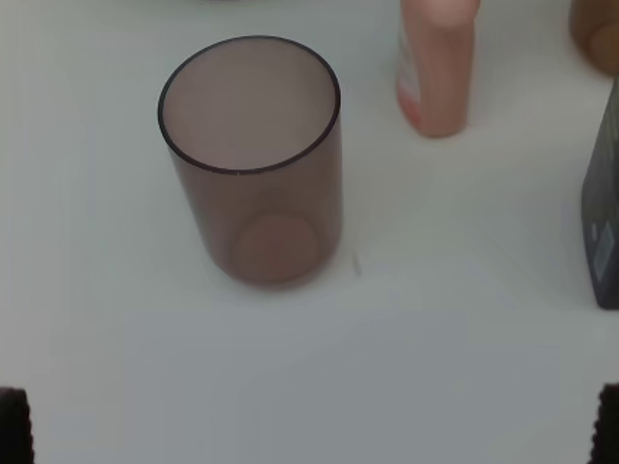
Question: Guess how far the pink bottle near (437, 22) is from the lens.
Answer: about 0.383 m

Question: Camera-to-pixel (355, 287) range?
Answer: about 0.412 m

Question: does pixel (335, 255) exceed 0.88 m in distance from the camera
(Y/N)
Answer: N

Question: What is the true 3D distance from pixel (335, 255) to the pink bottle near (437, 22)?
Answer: about 0.118 m

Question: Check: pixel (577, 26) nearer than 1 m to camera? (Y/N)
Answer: Y

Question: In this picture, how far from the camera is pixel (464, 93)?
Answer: about 0.435 m

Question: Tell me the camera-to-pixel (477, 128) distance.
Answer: about 0.461 m

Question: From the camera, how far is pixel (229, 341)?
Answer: about 0.398 m

